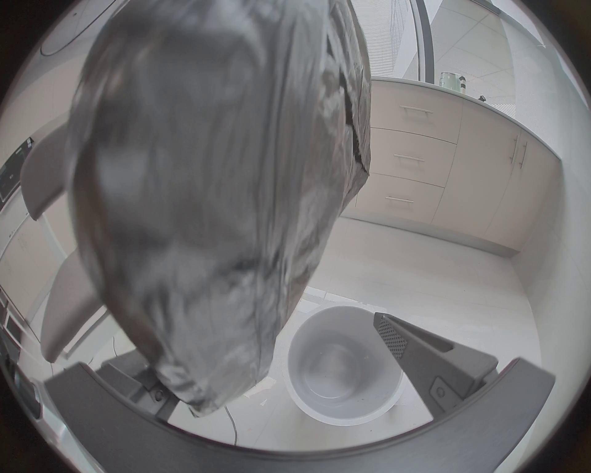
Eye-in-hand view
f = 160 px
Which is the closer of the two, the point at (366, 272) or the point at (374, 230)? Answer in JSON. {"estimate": "point at (366, 272)"}
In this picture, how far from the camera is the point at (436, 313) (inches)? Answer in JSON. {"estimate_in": 18.3}
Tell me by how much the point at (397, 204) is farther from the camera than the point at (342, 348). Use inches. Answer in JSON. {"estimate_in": 14.4}
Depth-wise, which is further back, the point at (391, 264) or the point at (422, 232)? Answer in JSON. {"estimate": "point at (422, 232)"}
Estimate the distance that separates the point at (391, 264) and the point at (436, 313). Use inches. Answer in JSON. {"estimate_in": 11.7}
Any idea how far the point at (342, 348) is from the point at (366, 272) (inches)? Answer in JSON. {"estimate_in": 14.5}
